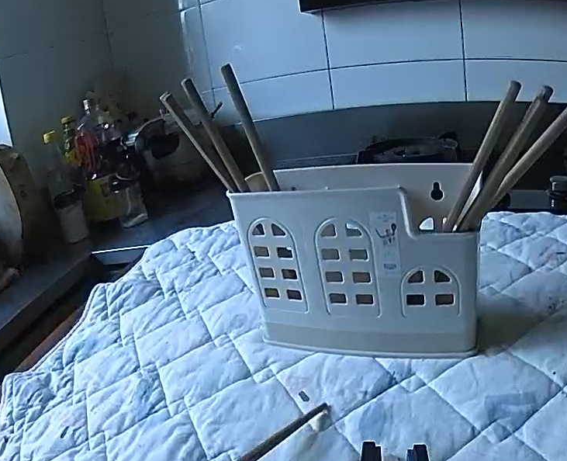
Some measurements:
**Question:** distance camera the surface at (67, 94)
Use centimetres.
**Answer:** 117.4 cm.

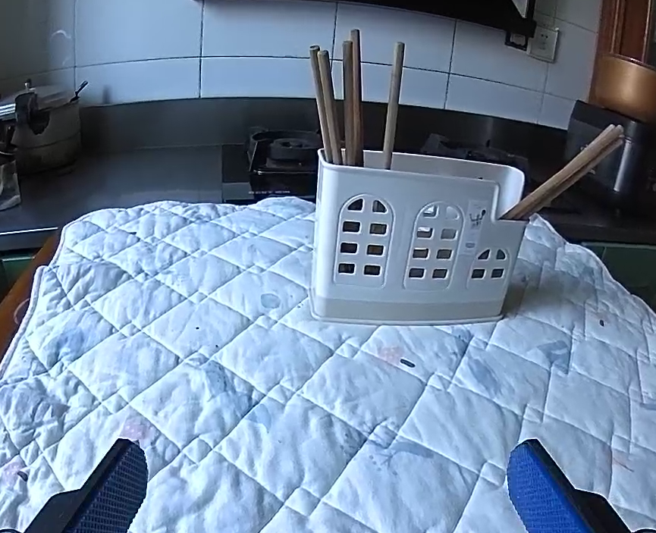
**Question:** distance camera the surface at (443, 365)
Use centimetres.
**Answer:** 37.1 cm.

